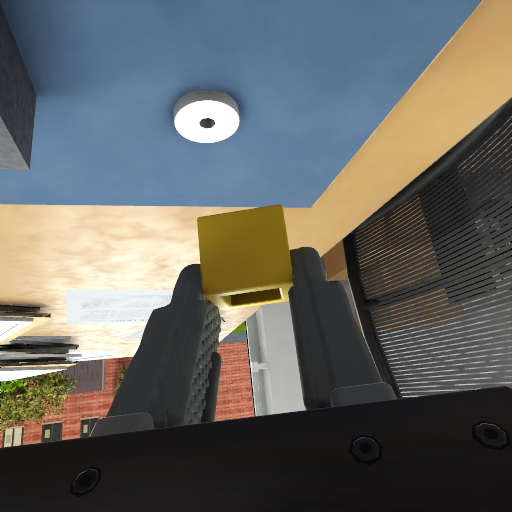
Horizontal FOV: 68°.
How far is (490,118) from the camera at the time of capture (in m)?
0.475

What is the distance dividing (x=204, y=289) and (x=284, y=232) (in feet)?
0.113

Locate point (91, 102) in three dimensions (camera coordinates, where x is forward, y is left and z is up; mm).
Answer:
(208, 90, 84)

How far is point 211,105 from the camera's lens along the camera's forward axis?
209 millimetres

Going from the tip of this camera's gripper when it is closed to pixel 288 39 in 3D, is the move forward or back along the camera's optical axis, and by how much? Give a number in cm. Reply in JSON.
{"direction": "forward", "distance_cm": 3.1}

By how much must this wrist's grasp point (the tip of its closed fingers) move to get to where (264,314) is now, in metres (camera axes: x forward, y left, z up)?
(1.611, -0.040, -0.259)

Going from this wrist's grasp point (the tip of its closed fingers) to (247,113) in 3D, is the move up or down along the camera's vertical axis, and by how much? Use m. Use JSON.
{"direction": "up", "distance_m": 0.098}

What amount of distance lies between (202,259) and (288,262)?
0.100 feet

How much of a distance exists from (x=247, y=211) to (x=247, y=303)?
3.9 cm

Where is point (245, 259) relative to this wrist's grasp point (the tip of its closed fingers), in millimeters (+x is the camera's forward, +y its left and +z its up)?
(-20, 3, 11)

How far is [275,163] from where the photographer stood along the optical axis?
0.287 metres

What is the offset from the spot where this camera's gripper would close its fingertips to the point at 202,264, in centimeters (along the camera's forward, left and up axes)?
(-1.9, 1.8, 0.9)

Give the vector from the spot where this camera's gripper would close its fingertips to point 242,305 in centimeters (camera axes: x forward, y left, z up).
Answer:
(0.3, 0.5, -0.8)

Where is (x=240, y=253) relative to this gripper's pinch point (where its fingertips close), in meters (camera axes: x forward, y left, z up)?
(-0.019, 0.005, 0.013)

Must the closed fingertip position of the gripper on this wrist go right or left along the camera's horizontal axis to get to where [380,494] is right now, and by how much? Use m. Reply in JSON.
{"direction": "right", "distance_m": 0.017}

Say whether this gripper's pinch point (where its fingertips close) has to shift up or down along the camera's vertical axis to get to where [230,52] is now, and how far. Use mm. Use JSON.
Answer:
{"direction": "up", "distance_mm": 112}

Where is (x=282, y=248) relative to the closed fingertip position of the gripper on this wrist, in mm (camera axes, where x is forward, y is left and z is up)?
(-20, -10, 15)

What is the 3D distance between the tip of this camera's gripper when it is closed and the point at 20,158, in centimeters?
12.4

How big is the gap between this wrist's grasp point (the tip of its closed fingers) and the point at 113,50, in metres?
0.130

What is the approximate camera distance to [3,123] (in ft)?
0.503
